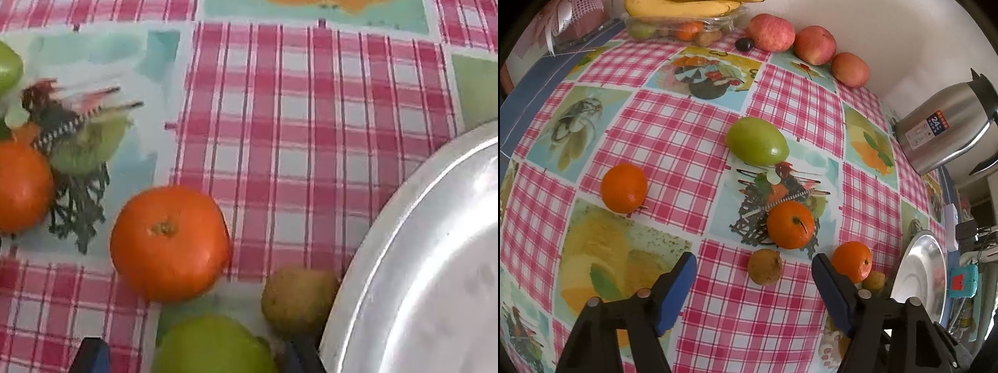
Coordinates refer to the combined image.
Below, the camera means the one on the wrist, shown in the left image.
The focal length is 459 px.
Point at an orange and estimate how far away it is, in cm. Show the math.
Pixel: (171, 243)
Endpoints: (112, 264), (225, 224)
Apparent size = sqrt((225 - 112)^2 + (264 - 224)^2) = 120 px
Real size: about 3.9 cm
Depth = focal length * real size / apparent size = 459 * 3.9 / 120 = 14.9 cm
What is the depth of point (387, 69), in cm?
18.5
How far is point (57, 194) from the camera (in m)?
0.18
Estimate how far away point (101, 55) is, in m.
0.21
